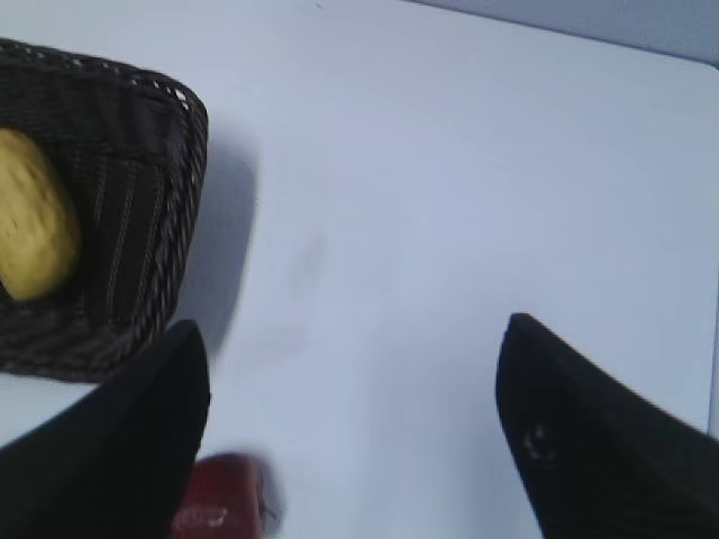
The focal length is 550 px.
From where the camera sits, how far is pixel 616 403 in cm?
8.4

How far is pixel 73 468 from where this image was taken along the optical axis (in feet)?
0.227

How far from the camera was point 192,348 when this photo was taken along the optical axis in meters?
0.110

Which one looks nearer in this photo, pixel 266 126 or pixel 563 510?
pixel 563 510

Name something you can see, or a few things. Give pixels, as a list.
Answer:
- basket [167,191]

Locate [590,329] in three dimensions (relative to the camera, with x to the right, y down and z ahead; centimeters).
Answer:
(17.9, 6.3, 43.6)

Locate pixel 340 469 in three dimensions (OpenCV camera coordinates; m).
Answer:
(-0.015, 0.162, 0.405)

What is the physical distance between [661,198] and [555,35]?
159 millimetres

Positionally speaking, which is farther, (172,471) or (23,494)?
(172,471)

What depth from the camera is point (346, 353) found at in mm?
414

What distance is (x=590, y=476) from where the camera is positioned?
81 millimetres

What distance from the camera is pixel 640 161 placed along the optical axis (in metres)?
0.455

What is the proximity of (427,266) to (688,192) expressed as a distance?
0.227 meters

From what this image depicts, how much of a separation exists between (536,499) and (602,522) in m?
0.027

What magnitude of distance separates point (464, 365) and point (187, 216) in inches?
9.13

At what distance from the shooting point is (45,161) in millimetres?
368

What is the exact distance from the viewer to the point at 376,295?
1.379 feet

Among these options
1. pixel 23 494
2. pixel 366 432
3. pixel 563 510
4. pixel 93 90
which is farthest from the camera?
pixel 366 432
